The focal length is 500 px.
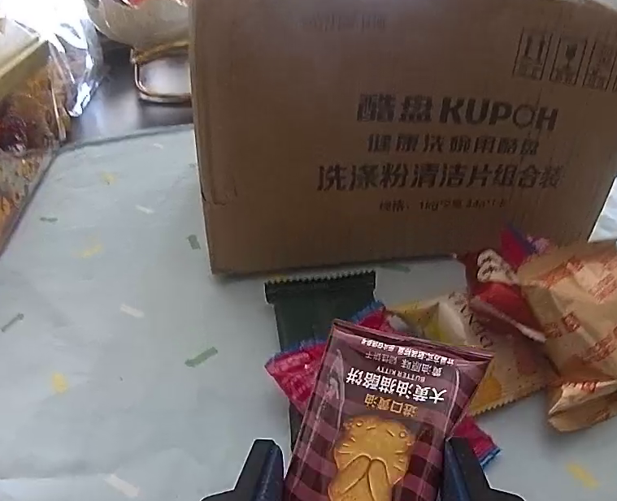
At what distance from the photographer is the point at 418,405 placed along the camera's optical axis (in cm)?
12.2

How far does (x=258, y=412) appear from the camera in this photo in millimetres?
188

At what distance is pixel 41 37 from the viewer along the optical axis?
0.34 m

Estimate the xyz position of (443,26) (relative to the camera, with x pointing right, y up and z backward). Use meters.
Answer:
(0.053, 0.095, -0.188)

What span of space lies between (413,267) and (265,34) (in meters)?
0.14

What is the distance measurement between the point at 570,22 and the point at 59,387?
0.28 metres

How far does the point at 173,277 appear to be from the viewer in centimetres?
25.4

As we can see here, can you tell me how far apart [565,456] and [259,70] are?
196mm

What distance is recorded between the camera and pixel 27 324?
22.5 cm

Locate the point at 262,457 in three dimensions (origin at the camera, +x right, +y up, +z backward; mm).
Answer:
(-12, -48, -110)

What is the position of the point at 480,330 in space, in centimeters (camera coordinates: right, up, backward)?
(6.8, -3.1, -18.8)

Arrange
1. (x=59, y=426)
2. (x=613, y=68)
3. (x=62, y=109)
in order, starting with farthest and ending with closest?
(x=62, y=109), (x=613, y=68), (x=59, y=426)

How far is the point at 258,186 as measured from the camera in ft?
0.72

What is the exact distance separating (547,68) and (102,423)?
9.78 inches

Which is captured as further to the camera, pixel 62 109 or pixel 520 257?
pixel 62 109

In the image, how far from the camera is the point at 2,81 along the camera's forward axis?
0.877 ft

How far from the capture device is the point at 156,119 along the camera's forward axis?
44.2cm

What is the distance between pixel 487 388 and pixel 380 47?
0.472 ft

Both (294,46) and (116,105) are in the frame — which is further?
(116,105)

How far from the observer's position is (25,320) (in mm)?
228

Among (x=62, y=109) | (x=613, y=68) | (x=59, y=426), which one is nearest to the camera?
(x=59, y=426)

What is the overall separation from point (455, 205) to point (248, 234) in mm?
104

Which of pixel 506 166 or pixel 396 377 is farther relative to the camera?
pixel 506 166
